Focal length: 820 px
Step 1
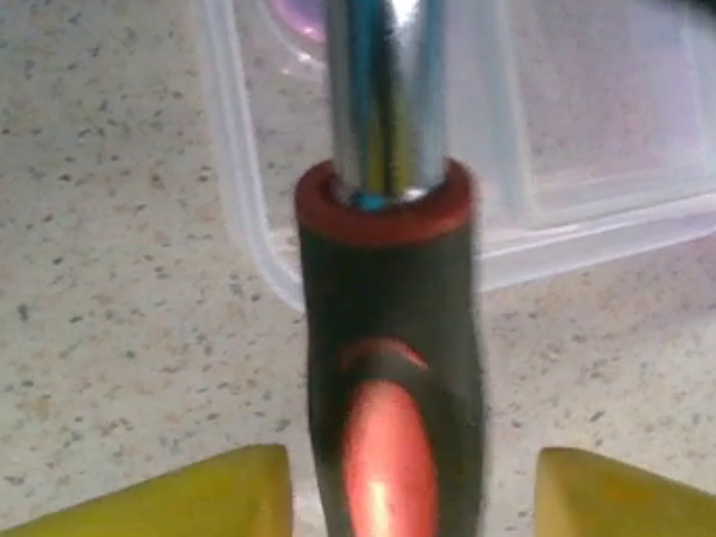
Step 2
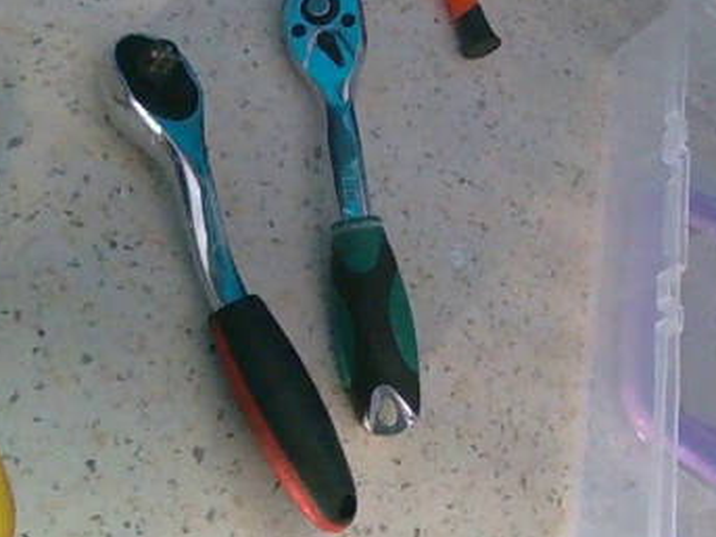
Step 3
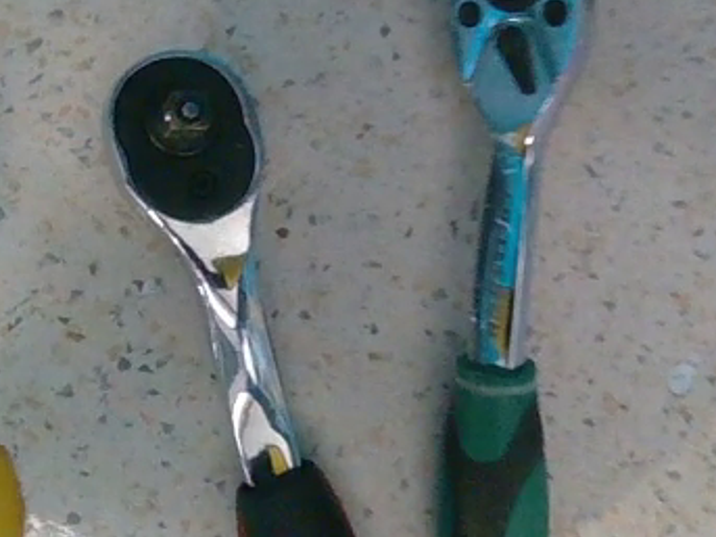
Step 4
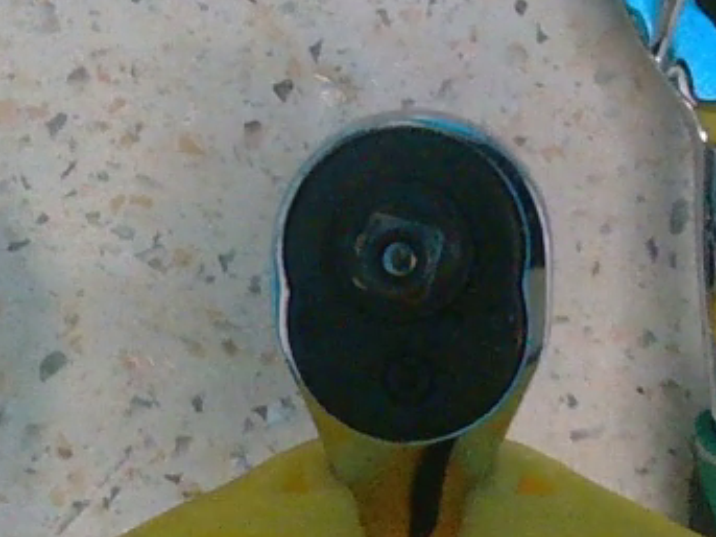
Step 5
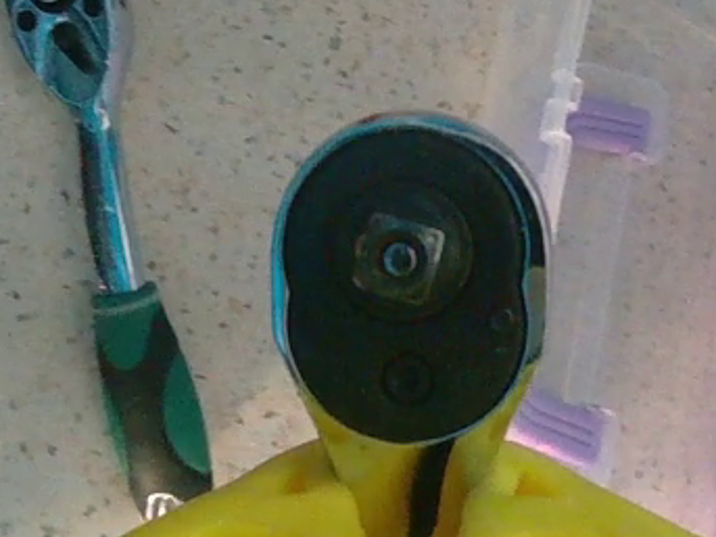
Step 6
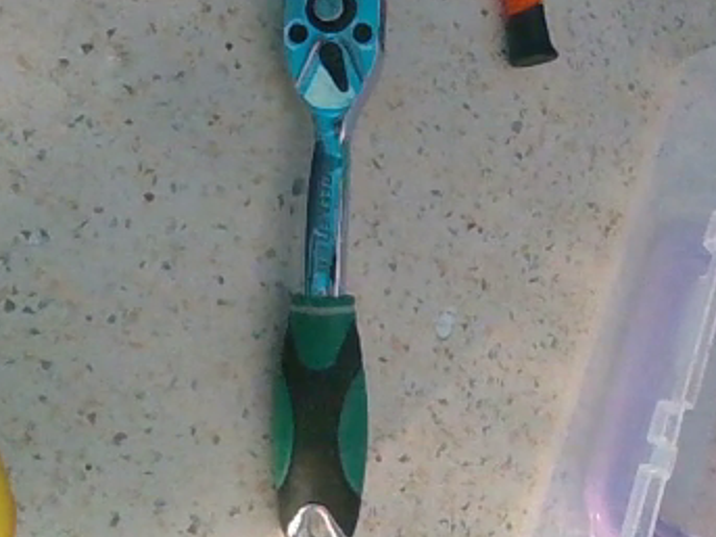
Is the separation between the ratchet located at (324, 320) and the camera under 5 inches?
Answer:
No.
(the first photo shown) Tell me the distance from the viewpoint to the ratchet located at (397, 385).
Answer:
Depth: 3 inches.
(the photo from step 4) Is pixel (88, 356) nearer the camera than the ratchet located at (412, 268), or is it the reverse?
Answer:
It's the ratchet located at (412, 268).
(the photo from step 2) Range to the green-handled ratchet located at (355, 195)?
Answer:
Looks like 10 inches.
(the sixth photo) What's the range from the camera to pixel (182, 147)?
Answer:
Pixel (182, 147) sits about 8 inches away.
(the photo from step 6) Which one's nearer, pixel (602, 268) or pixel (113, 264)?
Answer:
Pixel (113, 264) is closest.
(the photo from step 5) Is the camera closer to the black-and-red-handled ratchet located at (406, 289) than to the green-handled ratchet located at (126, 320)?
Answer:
Yes.
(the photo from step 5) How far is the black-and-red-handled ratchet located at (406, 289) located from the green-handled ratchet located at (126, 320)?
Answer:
They're about 5 inches apart.
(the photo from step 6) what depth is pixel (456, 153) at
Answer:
About 10 inches from the camera.
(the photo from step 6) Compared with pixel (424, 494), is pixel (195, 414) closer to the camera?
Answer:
Yes.
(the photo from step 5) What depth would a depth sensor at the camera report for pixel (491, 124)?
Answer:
Its depth is about 11 inches.
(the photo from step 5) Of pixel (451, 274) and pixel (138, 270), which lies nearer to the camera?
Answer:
Pixel (451, 274) is in front.
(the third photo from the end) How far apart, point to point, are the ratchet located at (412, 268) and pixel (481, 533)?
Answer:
Approximately 1 inch.
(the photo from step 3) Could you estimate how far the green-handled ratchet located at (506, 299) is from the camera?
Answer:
It's roughly 6 inches from the lens.
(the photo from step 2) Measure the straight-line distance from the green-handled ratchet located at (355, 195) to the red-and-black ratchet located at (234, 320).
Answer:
~2 inches
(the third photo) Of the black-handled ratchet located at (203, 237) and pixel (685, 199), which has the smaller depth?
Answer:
The black-handled ratchet located at (203, 237) is closer.
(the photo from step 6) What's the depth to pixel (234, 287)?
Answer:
It's about 8 inches away.
